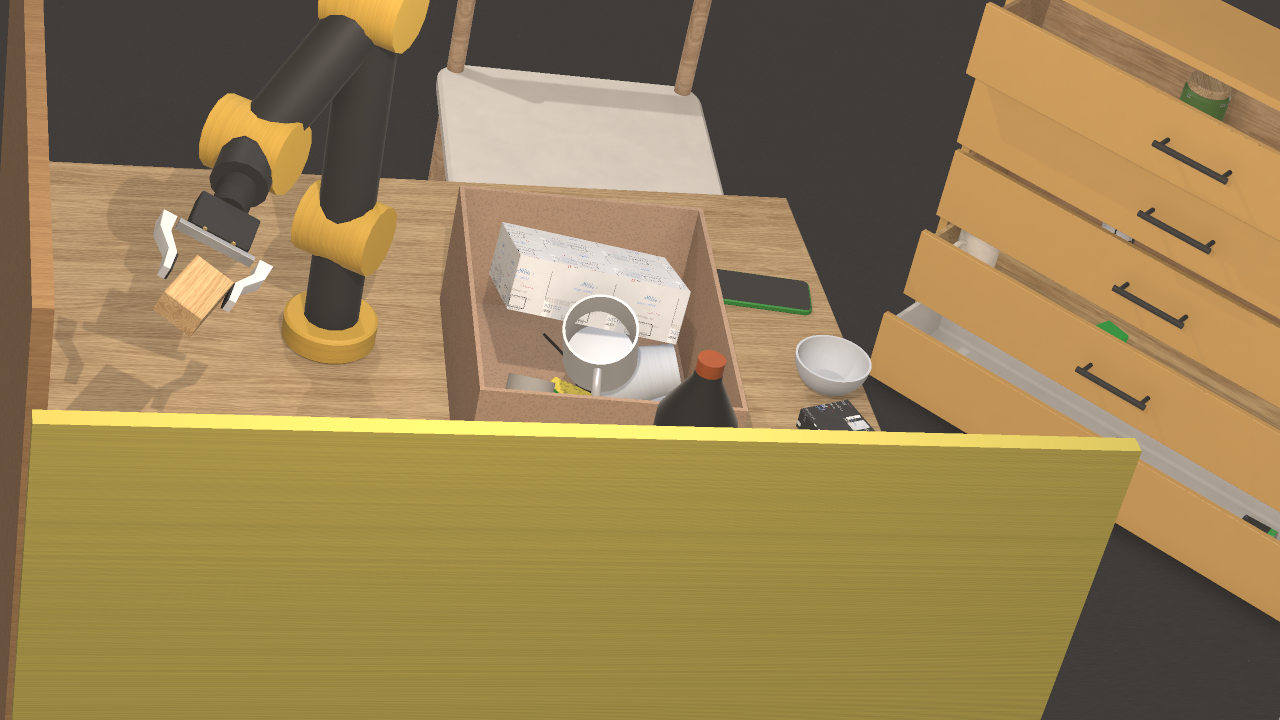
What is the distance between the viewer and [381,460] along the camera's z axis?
2.45m

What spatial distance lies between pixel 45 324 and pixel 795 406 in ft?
3.71

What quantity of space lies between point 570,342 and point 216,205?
0.47m

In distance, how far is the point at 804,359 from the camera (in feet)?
11.01

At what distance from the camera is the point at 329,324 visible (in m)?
3.19

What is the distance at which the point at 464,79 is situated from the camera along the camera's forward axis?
4.38m

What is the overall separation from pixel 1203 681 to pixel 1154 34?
102.5 cm

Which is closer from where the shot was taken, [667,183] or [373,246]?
[373,246]

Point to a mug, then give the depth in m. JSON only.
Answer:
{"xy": [598, 347], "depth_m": 3.120}

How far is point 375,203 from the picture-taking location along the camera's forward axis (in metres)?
3.12

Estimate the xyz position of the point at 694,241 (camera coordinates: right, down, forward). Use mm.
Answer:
(67, -145, 3311)

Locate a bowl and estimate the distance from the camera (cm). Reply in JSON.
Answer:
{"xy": [831, 364], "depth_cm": 337.3}

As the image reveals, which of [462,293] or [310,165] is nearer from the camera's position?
[462,293]

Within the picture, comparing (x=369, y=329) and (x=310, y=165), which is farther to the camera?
(x=310, y=165)

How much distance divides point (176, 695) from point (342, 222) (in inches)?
28.12

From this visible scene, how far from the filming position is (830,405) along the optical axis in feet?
10.73

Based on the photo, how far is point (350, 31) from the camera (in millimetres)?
2934

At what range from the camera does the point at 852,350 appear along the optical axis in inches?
132.45

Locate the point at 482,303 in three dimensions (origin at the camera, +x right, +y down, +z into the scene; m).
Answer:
(-0.195, -0.070, 3.350)
